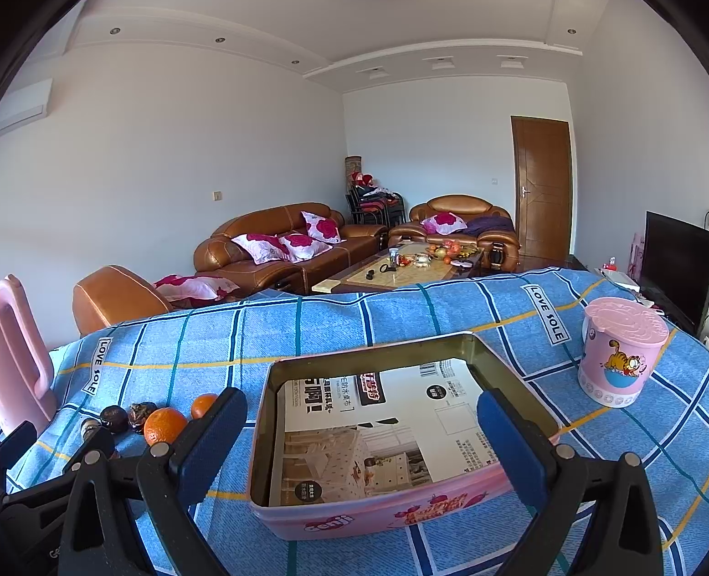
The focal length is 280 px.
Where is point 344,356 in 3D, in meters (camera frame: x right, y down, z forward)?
(-0.010, 0.063, 0.253)

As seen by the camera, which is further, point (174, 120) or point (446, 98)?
point (446, 98)

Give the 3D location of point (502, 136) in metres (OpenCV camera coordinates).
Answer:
(2.087, -2.223, 3.191)

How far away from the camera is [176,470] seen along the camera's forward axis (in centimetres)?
5.1

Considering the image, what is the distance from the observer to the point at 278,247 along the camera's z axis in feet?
7.361

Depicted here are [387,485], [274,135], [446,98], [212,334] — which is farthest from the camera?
[446,98]

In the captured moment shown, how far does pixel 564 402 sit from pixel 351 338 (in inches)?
9.34

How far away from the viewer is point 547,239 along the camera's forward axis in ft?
11.062

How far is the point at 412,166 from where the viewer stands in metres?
3.921

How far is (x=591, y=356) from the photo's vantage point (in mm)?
196

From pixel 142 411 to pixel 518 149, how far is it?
4.442m

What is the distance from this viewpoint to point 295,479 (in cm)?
16.7

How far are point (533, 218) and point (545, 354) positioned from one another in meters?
4.066

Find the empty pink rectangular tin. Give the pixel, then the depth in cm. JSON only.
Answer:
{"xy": [381, 451], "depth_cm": 19.0}

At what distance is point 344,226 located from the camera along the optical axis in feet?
11.775

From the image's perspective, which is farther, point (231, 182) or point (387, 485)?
point (231, 182)

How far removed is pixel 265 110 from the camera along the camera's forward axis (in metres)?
2.725

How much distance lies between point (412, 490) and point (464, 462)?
0.252 feet
